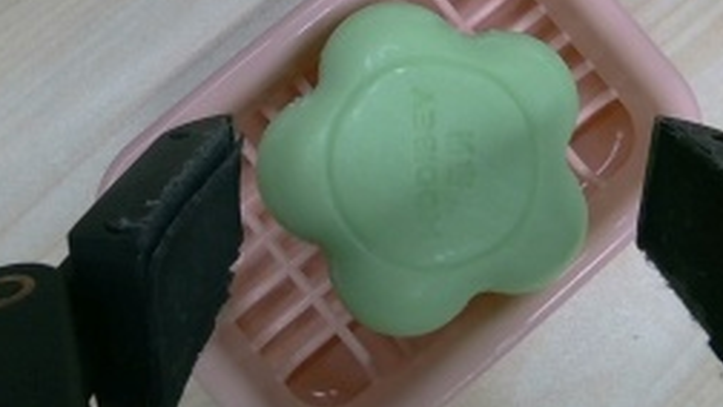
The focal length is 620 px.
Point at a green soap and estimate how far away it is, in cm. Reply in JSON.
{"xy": [420, 167], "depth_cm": 11.3}
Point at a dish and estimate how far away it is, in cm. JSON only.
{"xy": [641, 67], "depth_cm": 13.9}
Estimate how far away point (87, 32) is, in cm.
16.6
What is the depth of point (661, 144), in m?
0.093
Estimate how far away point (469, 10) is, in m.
0.156
